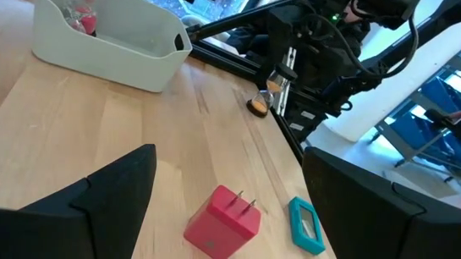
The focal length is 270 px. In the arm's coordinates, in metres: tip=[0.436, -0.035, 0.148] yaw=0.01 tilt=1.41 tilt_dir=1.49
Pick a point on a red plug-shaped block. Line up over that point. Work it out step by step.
Red plug-shaped block: pixel (223, 225)
Spot straight below the gripper: below the image
Gap right in the image ≈ 0.067 m
Gap up in the image ≈ 0.062 m
Image right, in the arm's axes = (cos(yaw), sin(yaw)) = (cos(0.01), sin(0.01)) = (1.000, 0.010)
Image up, in the arm's axes = (-sin(yaw), cos(yaw)) = (-0.010, 1.000)
Move = gap right × image right + gap up × image up = 0.067 × (1.000, 0.010) + 0.062 × (-0.010, 1.000) = (0.066, 0.063) m
New position = tip + move = (0.436, -0.035) + (0.066, 0.063) = (0.502, 0.028) m
Length of the move = √(0.066² + 0.063²) = 0.091 m
Lined up to begin with (within 0.02 m)? 0.091 ≥ 0.02, so no
